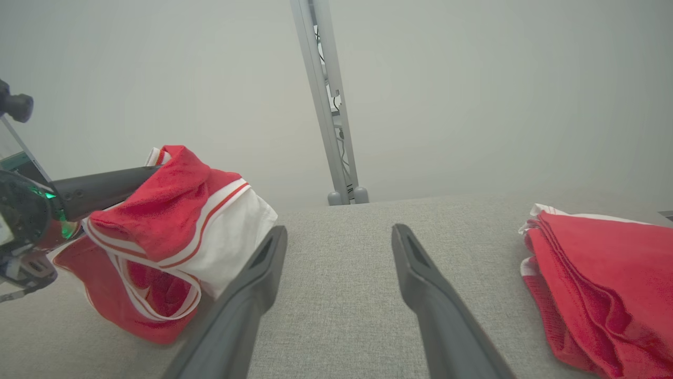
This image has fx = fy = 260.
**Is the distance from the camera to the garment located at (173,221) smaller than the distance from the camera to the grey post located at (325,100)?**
yep

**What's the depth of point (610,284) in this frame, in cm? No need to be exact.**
16 centimeters

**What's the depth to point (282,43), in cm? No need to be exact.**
58 centimeters

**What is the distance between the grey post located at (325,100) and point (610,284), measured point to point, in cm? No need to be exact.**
59 centimeters

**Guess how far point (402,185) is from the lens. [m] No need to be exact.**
0.72 meters

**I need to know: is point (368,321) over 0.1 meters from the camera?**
yep

